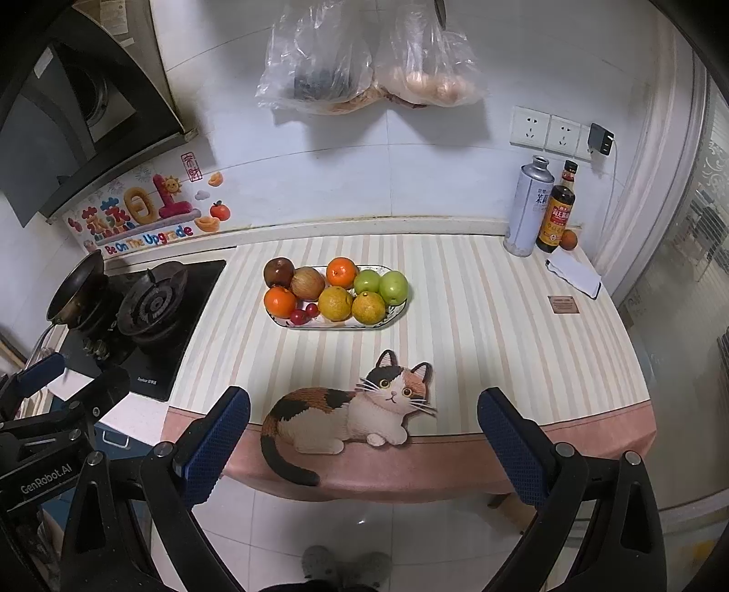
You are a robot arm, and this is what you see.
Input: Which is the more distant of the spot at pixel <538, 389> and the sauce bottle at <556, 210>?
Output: the sauce bottle at <556, 210>
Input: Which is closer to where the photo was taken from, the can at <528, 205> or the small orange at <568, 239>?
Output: the can
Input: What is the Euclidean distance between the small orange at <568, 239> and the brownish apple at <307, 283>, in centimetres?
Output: approx. 65.8 cm
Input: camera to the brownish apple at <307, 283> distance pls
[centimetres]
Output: approx. 52.8 cm
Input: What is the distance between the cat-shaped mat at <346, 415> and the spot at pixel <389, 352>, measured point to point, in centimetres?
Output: approx. 13.3 cm
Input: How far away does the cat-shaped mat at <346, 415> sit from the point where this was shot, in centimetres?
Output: approx. 42.3 cm
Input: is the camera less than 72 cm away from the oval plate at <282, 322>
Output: yep
